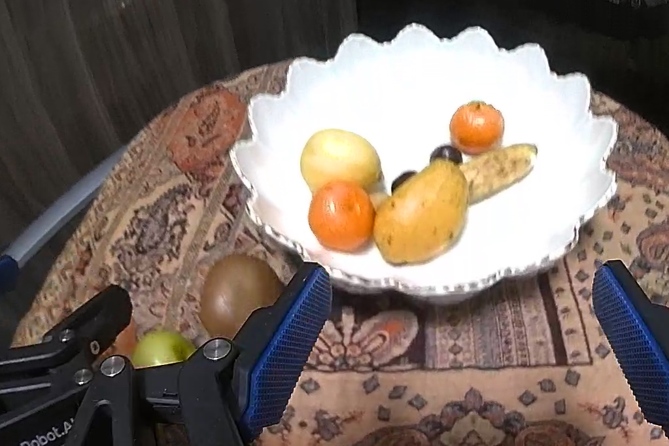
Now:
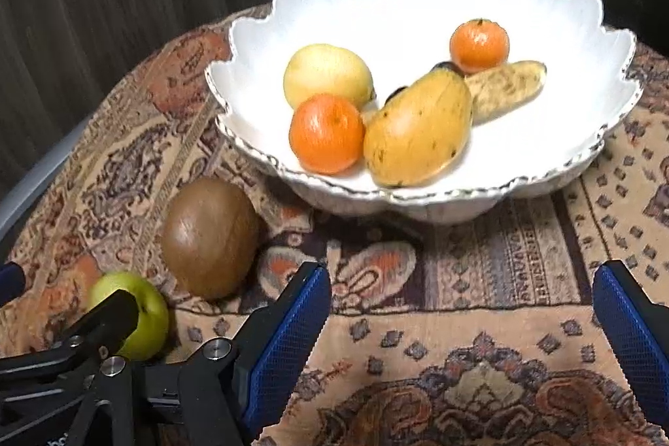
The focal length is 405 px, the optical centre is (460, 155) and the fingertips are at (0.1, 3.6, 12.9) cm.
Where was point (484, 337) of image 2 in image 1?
[474, 392]
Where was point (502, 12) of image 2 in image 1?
[499, 90]
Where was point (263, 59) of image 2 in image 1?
[279, 134]
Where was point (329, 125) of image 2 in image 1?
[344, 213]
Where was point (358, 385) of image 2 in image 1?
[369, 429]
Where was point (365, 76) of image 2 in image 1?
[374, 161]
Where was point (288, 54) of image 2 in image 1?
[304, 136]
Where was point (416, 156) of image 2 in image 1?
[420, 241]
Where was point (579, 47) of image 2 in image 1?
[568, 129]
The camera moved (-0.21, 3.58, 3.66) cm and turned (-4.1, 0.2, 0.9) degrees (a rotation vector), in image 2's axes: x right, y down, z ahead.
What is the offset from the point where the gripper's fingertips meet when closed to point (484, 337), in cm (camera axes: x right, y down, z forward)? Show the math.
In image 1: (474, 392)
Lens distortion: too large to triangulate
Estimated depth: about 18.2 cm
Right of the camera: about 1.2 cm
Down from the camera: about 8.8 cm
Offset = (right, down, depth) - fingertips = (1.2, 8.8, 18.2) - (0.1, 3.6, 12.9) = (1.1, 5.2, 5.3) cm
If I closed now, would that point be between the fingertips? no
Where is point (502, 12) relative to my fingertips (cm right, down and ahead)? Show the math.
In image 1: (499, 90)
Lens distortion: too large to triangulate
Estimated depth: about 33.9 cm
Right of the camera: about 3.7 cm
Down from the camera: about -12.5 cm
Offset = (right, down, depth) - fingertips = (3.7, -12.5, 33.9) - (0.1, 3.6, 12.9) = (3.6, -16.1, 21.0) cm
If I closed now, would that point be between the fingertips? no
